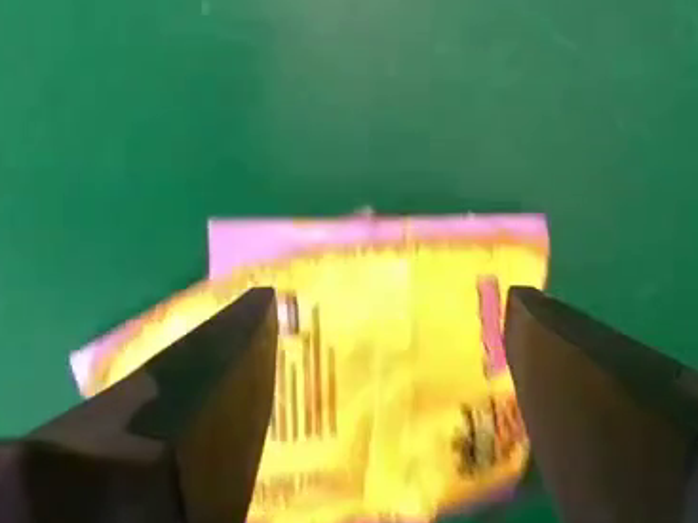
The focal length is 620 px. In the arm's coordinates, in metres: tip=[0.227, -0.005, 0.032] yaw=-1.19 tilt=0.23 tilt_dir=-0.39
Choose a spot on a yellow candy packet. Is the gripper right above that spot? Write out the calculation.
Yellow candy packet: pixel (368, 362)
Going straight down, the gripper lands at: (367, 273)
Offset right in the image ≈ 0.000 m
Offset up in the image ≈ -0.021 m
Image right, in the arm's axes = (cos(yaw), sin(yaw)) = (cos(-1.19), sin(-1.19)) = (0.372, -0.928)
Image up, in the arm's axes = (-sin(yaw), cos(yaw)) = (0.928, 0.372)
Move = offset right × image right + offset up × image up = 0.000 × (0.372, -0.928) + (-0.021) × (0.928, 0.372) = (-0.019, -0.008) m
Target = tip + move = (0.227, -0.005) + (-0.019, -0.008) = (0.208, -0.013) m
Distance to move = √((-0.019)² + (-0.008)²) = 0.021 m
Lined up (within 0.02 m)? 0.021 ≥ 0.02, so no
